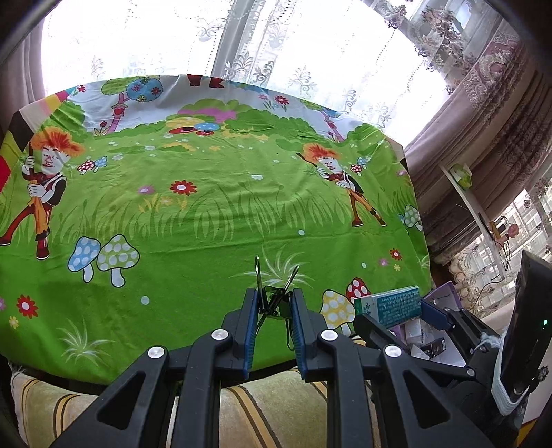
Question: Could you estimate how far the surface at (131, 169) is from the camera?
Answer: Depth: 278mm.

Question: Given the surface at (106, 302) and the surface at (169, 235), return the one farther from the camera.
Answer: That would be the surface at (169, 235).

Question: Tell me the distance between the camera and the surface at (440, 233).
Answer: About 1307mm from the camera.

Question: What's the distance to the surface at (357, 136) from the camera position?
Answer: That's 530mm.

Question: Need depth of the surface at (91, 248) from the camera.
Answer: Estimated at 194mm.

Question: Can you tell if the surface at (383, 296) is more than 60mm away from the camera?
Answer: yes

